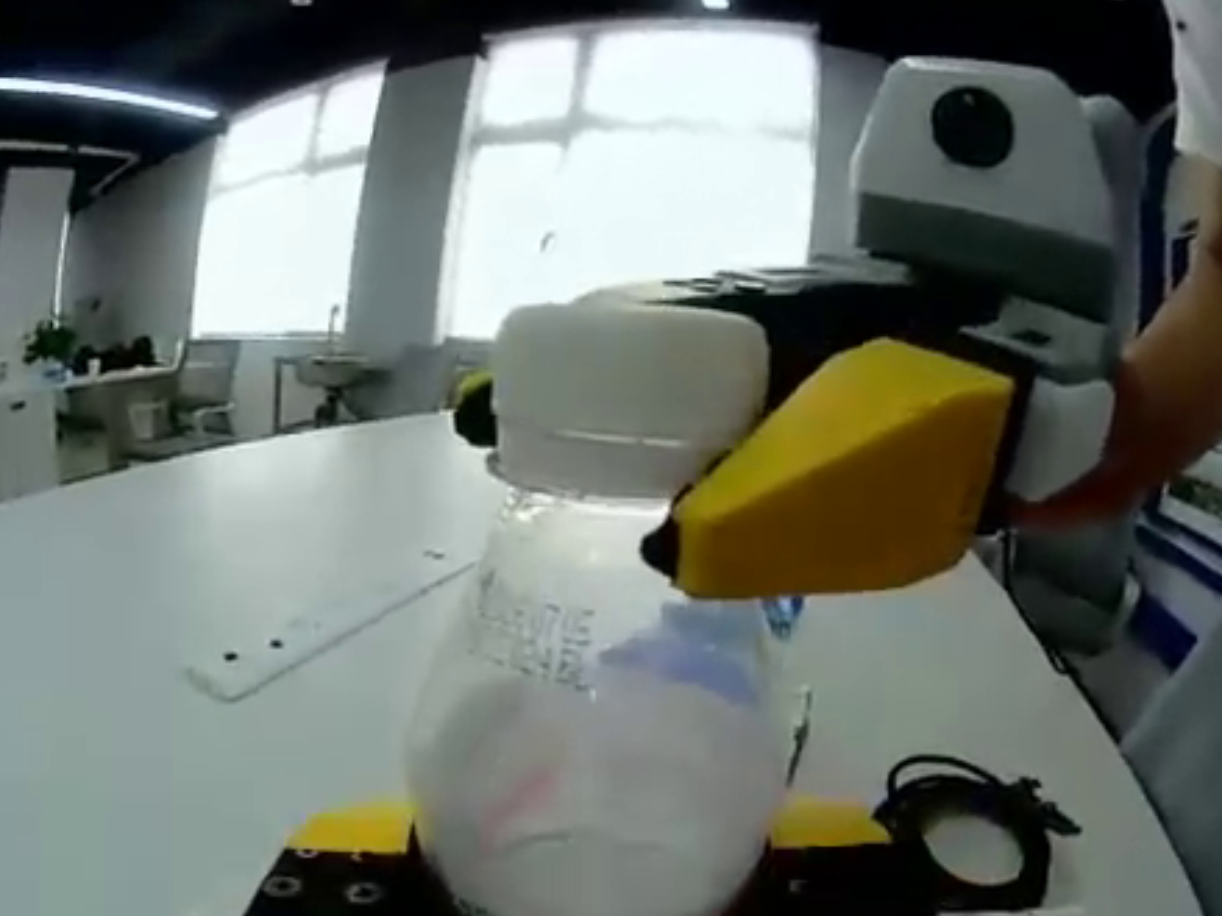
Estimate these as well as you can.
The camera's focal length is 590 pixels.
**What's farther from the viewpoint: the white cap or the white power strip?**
the white power strip

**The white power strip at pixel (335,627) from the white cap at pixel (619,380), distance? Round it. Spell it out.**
fourteen inches

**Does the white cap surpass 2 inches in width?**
no

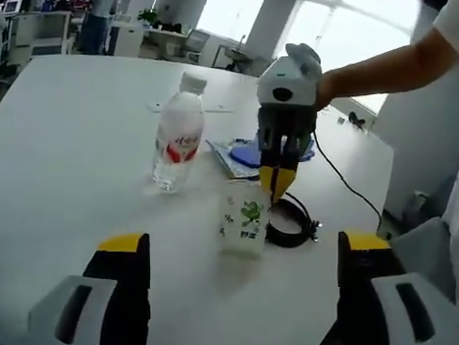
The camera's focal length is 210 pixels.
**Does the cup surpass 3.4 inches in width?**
no

